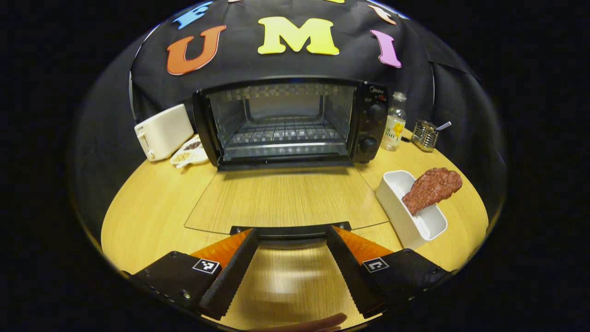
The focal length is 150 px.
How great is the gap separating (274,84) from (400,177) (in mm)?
269

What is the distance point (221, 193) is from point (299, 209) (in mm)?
142

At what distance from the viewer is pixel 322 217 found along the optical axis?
7.69 inches

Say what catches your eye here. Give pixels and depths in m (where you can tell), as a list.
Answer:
- white rectangular dish (405,221): 0.136 m
- clear bottle (395,122)
- white toaster (161,131)
- metal holder (426,133)
- black electric oven (368,124): 0.214 m

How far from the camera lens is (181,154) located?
331 millimetres

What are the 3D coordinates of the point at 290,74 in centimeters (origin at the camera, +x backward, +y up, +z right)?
(-45.0, 40.3, -1.2)

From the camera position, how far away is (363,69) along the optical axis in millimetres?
429

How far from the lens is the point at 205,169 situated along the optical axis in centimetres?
29.8

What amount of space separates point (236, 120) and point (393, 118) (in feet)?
1.275

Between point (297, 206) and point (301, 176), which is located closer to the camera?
point (297, 206)

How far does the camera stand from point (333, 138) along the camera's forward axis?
0.288 meters

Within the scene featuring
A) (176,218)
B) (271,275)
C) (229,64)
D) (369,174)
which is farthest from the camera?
(229,64)

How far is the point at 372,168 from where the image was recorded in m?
0.282

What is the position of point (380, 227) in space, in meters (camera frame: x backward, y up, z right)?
(-0.172, -0.098, 0.128)

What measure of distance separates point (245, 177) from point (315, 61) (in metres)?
0.538

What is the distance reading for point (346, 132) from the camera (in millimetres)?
241

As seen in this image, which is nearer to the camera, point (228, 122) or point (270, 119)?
point (228, 122)

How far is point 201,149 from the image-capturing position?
0.347 metres
